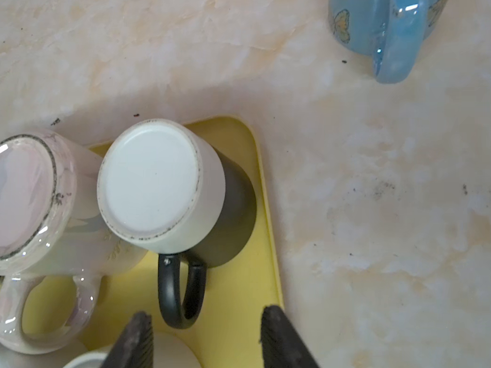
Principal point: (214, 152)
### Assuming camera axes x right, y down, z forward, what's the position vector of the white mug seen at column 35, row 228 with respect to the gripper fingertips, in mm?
[-93, -7, 81]

